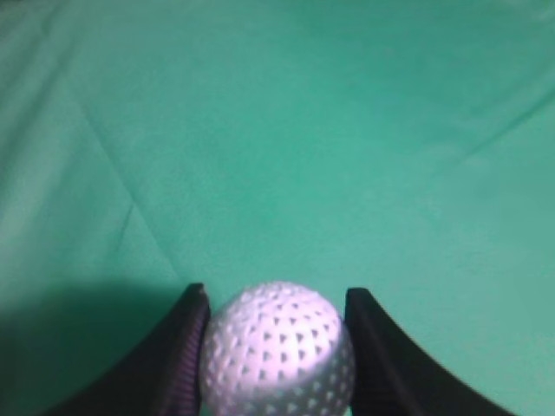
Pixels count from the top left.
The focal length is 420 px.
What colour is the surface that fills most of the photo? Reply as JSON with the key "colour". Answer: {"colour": "green"}
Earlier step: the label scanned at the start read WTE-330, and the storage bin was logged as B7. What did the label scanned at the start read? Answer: The scanned label read WTE-330.
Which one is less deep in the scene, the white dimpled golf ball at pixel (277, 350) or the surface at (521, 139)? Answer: The white dimpled golf ball at pixel (277, 350).
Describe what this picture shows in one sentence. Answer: A pale, dimpled ball like a golf ball sits between two dark gripper fingers, with a creased green surface behind it.
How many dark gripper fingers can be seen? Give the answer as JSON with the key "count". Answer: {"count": 2}
